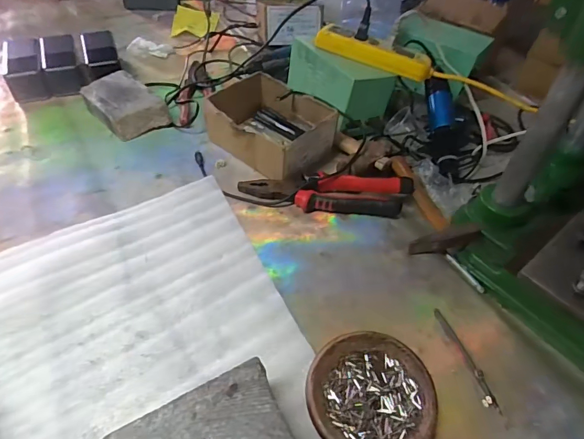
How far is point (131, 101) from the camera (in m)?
0.629
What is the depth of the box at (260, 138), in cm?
60.6
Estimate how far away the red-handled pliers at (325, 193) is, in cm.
54.4
